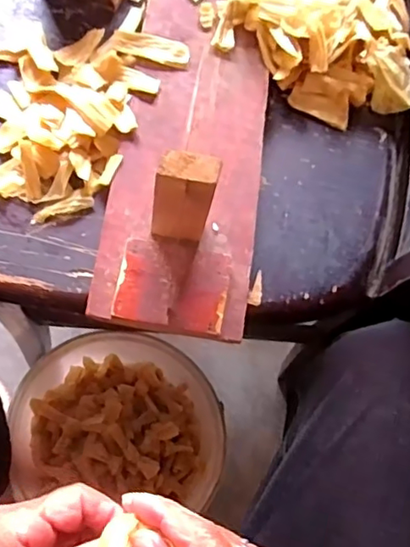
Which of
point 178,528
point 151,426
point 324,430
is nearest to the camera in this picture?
point 178,528

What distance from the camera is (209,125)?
19.20 inches

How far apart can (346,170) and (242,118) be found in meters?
0.100

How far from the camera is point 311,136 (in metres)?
0.513

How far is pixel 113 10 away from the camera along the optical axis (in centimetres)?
53.1

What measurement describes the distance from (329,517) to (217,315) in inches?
6.07

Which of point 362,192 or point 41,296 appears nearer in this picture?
point 41,296

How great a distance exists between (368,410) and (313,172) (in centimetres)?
21.4

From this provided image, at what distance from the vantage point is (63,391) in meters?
0.679

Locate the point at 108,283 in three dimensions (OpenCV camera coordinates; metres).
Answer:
(-0.074, 0.008, 0.427)

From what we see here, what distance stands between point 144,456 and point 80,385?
119 mm

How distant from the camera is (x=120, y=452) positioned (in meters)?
0.637

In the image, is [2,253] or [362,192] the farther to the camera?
[362,192]

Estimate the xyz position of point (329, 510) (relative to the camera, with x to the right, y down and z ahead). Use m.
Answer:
(0.079, 0.151, 0.360)

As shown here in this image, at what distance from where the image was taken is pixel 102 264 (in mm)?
433

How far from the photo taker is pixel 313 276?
463 millimetres

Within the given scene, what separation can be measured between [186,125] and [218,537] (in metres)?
0.336

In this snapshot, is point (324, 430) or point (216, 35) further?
point (216, 35)

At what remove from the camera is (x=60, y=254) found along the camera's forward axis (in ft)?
1.458

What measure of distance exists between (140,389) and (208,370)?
17.6 cm

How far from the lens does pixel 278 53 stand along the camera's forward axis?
506 mm

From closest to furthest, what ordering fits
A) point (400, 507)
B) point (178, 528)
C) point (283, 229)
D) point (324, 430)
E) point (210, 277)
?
point (178, 528)
point (400, 507)
point (324, 430)
point (210, 277)
point (283, 229)

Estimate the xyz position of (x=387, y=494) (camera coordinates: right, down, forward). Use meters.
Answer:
(0.112, 0.137, 0.353)
